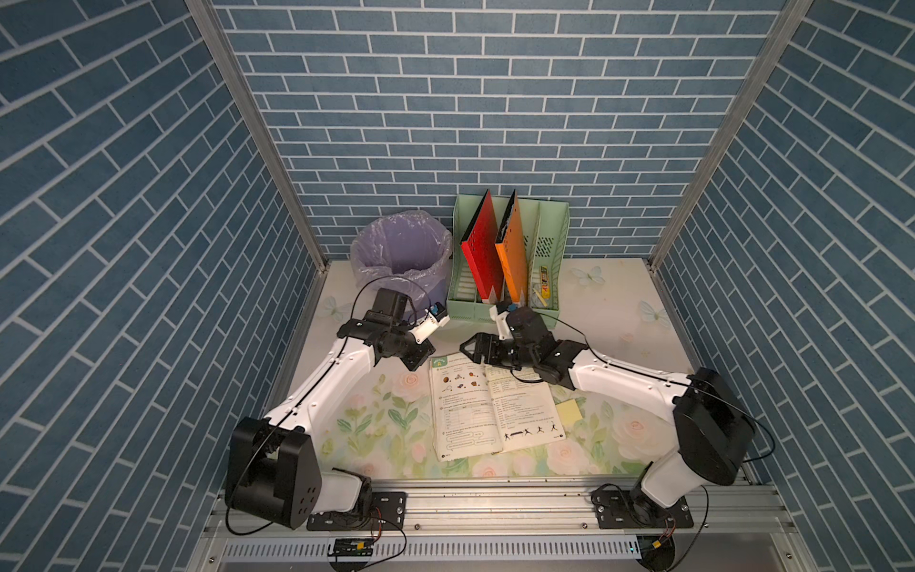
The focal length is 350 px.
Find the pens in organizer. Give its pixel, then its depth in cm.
(544, 271), 119.0 cm
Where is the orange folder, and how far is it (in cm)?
(510, 246), 89.0 cm
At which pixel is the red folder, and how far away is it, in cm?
(482, 246), 87.3 cm
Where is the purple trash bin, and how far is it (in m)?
(409, 250), 1.013 m
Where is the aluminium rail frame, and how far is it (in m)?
(488, 524), 0.740 m
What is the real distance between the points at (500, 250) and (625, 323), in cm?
50.2
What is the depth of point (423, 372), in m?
0.959
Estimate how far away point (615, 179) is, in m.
1.022
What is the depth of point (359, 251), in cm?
89.1
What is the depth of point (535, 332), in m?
0.652
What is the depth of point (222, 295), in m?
0.778
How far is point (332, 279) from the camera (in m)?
1.192
